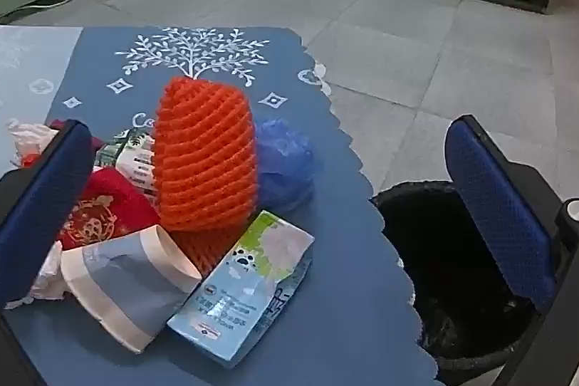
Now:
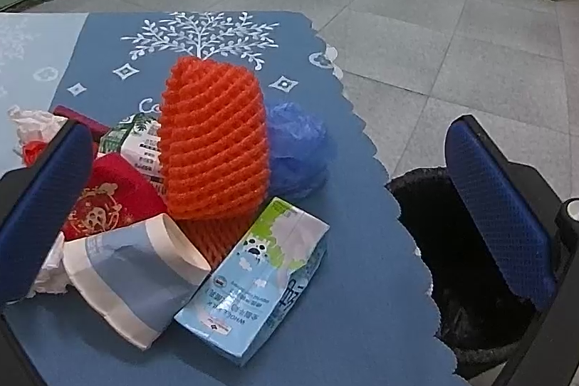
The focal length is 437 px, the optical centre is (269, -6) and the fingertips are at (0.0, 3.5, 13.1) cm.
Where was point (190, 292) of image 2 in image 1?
[182, 299]
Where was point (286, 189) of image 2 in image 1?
[274, 202]
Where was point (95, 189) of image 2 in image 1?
[91, 200]
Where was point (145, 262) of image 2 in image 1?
[139, 270]
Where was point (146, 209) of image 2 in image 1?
[140, 221]
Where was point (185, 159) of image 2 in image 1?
[178, 174]
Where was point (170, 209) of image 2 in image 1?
[163, 220]
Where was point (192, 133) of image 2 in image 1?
[184, 149]
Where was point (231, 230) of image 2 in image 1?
[221, 241]
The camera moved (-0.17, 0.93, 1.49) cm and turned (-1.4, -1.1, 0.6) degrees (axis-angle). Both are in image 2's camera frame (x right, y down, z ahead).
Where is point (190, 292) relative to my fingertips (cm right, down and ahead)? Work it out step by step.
Match in image 1: (182, 299)
Lens distortion: too large to triangulate
Depth by eye ~ 21.2 cm
Right of the camera ~ -4.7 cm
Down from the camera ~ 17.7 cm
Offset = (right, down, depth) - fingertips = (-4.7, 17.7, 21.2) - (0.0, 3.5, 13.1) = (-4.7, 14.2, 8.1) cm
Would the fingertips close on that exact spot? no
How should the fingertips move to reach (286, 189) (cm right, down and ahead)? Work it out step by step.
Match in image 1: (274, 202)
Lens distortion: too large to triangulate
Depth by eye ~ 31.7 cm
Right of the camera ~ 1.3 cm
Down from the camera ~ 15.2 cm
Offset = (right, down, depth) - fingertips = (1.3, 15.2, 31.7) - (0.0, 3.5, 13.1) = (1.3, 11.7, 18.6) cm
Would the fingertips close on that exact spot? no
